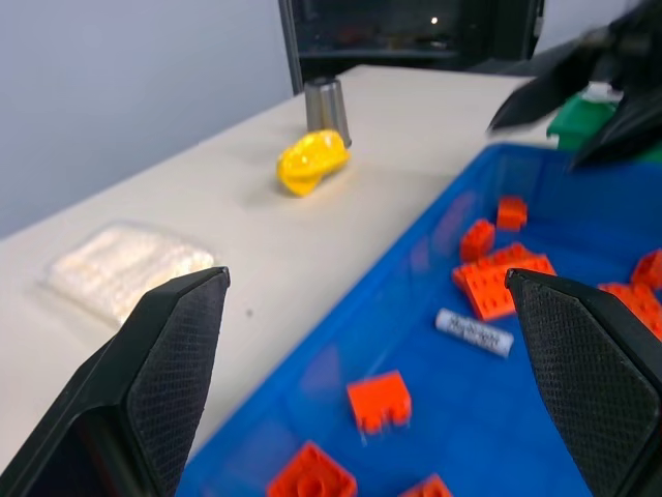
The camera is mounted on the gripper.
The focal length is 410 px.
The true width of the orange plate brick at pixel <380, 399> is 1 inch.
The camera is separated from the orange plate brick at pixel <380, 399> by 8 inches.
